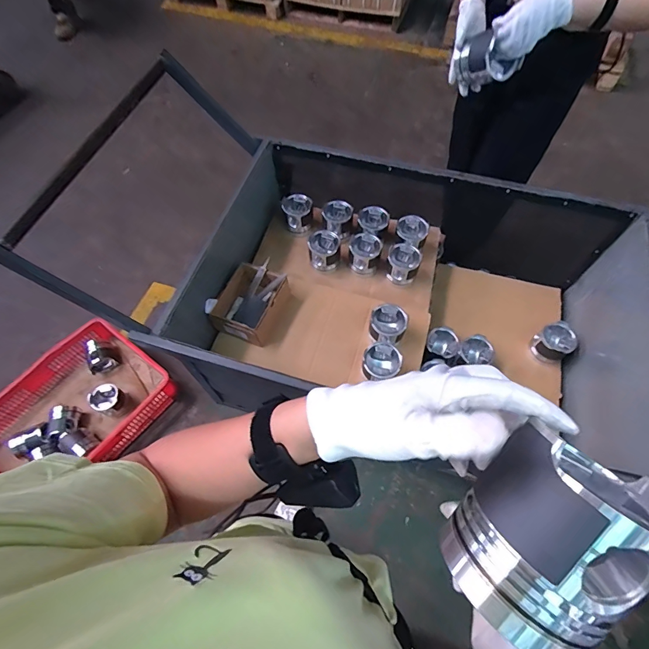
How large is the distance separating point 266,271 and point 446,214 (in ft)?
2.949

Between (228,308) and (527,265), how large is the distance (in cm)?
108.5

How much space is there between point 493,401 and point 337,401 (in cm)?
10.0

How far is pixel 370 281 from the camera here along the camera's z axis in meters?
1.206

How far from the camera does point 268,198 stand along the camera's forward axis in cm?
126.1

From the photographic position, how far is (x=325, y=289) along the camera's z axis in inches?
45.74

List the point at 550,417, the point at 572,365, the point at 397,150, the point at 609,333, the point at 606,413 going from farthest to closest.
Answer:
the point at 397,150
the point at 572,365
the point at 609,333
the point at 606,413
the point at 550,417

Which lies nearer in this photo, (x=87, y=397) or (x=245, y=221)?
(x=245, y=221)

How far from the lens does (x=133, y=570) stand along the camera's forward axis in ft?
0.627

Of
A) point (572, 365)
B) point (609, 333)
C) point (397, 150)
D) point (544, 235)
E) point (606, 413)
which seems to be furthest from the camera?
point (397, 150)

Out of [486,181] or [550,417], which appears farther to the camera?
[486,181]

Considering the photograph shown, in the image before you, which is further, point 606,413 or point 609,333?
point 609,333

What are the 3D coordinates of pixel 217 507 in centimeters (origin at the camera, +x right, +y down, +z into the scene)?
(-9.2, 15.7, 32.9)

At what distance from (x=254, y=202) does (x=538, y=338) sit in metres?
0.951

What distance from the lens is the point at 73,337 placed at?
145.0 centimetres

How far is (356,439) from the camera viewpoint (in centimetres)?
24.5

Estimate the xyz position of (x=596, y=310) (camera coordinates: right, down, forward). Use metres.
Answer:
(0.784, -0.041, 1.104)

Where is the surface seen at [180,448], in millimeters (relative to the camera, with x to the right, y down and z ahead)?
(-124, 106, 329)

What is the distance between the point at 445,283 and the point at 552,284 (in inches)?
15.49

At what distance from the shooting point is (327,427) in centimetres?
25.7

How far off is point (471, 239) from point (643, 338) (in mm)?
782

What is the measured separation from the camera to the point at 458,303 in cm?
129.7

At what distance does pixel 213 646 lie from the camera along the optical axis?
0.581 ft
